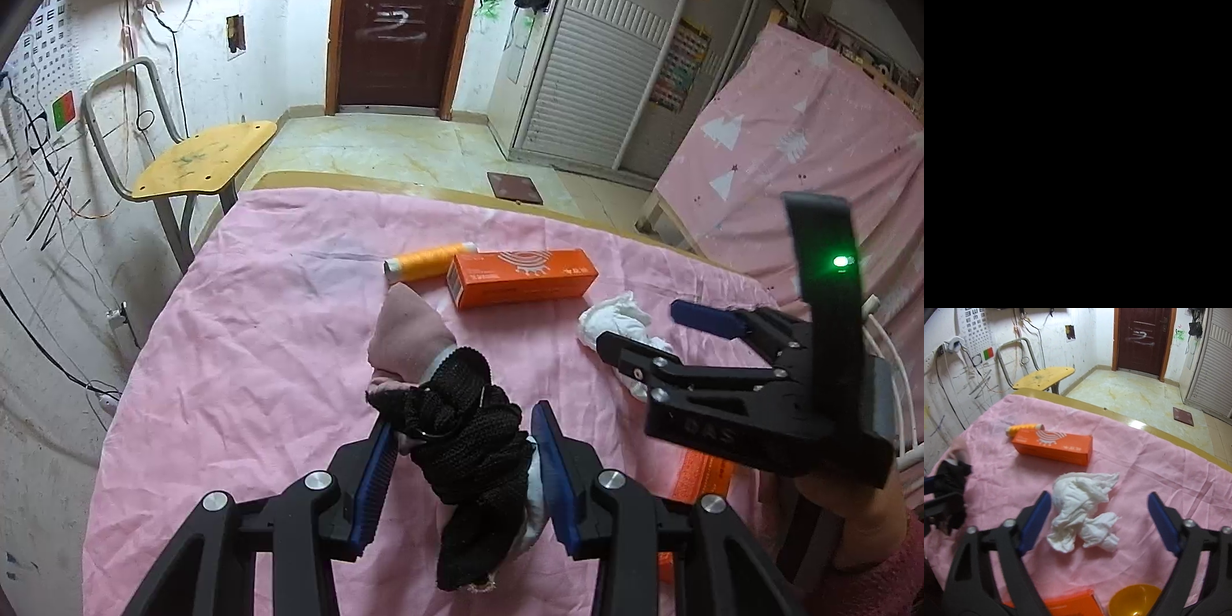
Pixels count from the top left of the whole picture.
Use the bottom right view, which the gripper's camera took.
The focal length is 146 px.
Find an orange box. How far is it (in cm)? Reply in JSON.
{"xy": [1054, 448], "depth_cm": 14.0}
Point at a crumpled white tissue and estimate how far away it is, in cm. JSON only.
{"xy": [1082, 507], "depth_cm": 10.7}
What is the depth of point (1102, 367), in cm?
224.1
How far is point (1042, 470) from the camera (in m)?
0.15
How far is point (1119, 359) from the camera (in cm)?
206.0
